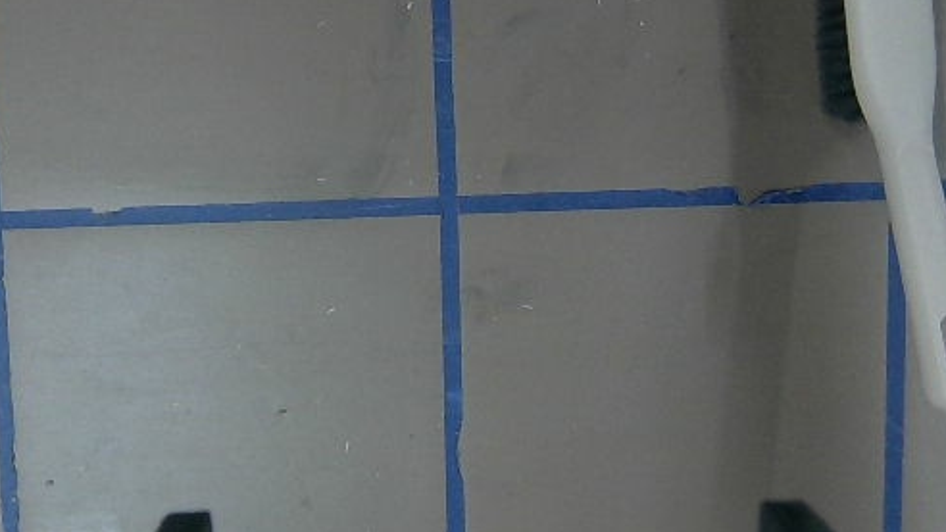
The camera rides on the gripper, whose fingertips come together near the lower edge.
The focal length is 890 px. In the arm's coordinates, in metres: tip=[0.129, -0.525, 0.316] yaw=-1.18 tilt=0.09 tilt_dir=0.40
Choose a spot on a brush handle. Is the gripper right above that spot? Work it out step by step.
Brush handle: pixel (941, 327)
Going straight down, the gripper lands at: (443, 308)
Gap right in the picture ≈ 0.221 m
Gap up in the picture ≈ -0.005 m
Picture right, in the arm's axes = (cos(yaw), sin(yaw)) = (cos(-1.18), sin(-1.18)) = (0.381, -0.925)
Picture up, in the arm's axes = (-sin(yaw), cos(yaw)) = (0.925, 0.381)
Move = gap right × picture right + gap up × picture up = 0.221 × (0.381, -0.925) + (-0.005) × (0.925, 0.381) = (0.080, -0.206) m
Target = tip + move = (0.129, -0.525) + (0.080, -0.206) = (0.209, -0.731) m
Distance to move = √(0.080² + (-0.206)²) = 0.221 m
Lined up (within 0.02 m)? 0.221 ≥ 0.02, so no
